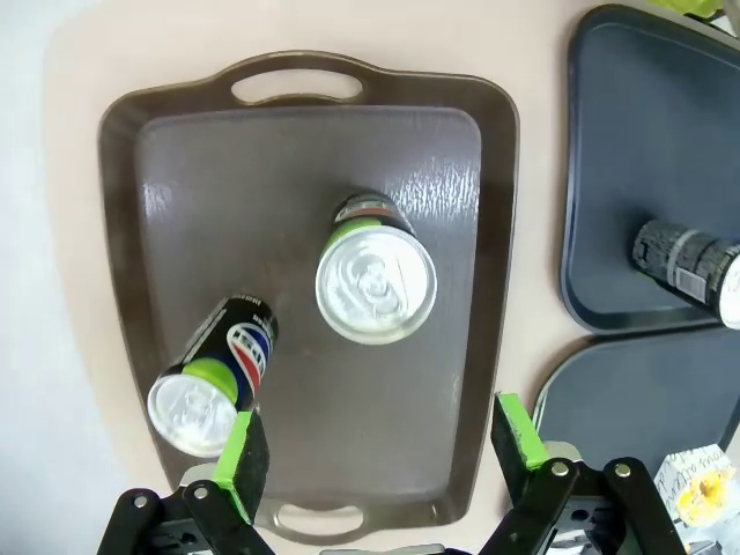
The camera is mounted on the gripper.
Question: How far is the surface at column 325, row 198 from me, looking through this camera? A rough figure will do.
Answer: 0.28 m or so.

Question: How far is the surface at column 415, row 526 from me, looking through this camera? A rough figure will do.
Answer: 0.37 m or so.

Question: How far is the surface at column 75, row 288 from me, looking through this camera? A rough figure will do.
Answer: 0.30 m or so.

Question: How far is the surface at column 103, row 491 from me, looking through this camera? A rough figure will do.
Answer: 0.39 m or so.

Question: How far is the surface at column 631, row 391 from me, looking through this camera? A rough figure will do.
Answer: 0.35 m or so.

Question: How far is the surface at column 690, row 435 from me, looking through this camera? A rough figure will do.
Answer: 0.38 m or so.

